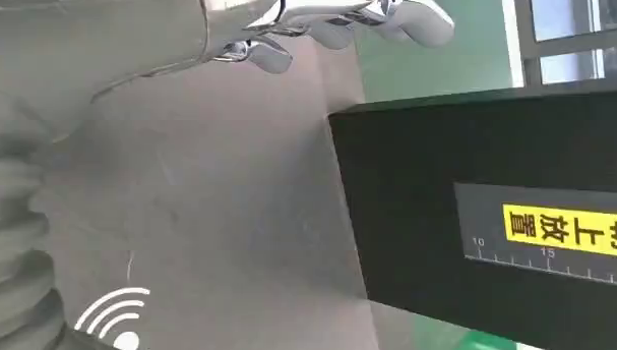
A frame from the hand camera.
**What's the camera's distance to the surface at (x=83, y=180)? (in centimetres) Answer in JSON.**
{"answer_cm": 19.0}

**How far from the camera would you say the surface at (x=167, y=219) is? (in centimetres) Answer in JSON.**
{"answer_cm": 21.5}

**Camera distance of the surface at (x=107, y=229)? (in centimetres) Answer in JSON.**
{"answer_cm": 19.7}

